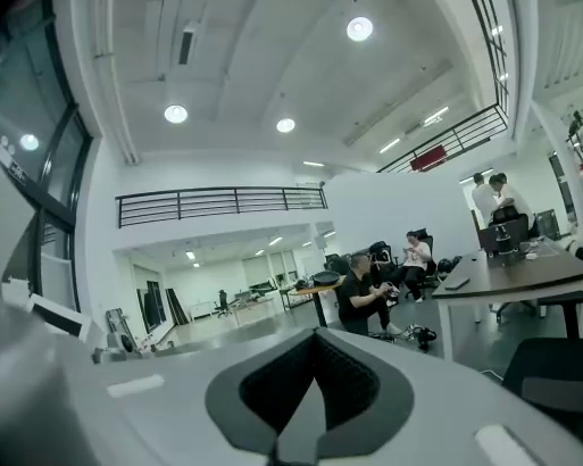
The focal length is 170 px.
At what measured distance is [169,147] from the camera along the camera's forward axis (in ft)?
14.55

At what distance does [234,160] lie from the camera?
17.643ft

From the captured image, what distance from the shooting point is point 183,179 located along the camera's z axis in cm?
459.5

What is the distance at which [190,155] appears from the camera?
4799 millimetres

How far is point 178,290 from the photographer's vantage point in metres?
7.08

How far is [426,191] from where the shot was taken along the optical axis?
119.75 inches

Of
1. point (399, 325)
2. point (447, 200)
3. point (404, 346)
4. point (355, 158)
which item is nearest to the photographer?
point (404, 346)

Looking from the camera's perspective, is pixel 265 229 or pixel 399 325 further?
pixel 265 229

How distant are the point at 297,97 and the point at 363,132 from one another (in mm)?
3206

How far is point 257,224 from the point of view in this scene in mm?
4705

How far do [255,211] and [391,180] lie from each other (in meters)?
3.69

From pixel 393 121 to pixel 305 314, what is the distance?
7.93 metres

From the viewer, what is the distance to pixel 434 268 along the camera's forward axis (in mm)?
2311

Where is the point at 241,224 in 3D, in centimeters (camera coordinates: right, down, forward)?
(-131.9, -23.1, 453.0)

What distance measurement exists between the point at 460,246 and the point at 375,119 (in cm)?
567.3

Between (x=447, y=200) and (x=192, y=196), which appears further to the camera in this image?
(x=192, y=196)

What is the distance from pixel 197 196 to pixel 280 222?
235.4cm

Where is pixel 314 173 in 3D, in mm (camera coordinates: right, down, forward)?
(1019, -2812, 7831)

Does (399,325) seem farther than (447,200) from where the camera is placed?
No

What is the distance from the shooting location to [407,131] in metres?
6.08

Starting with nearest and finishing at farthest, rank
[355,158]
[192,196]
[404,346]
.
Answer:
[404,346] → [192,196] → [355,158]

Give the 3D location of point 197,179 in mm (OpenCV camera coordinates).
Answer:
(-2779, -1587, 4768)

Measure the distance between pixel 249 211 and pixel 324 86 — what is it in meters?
4.40
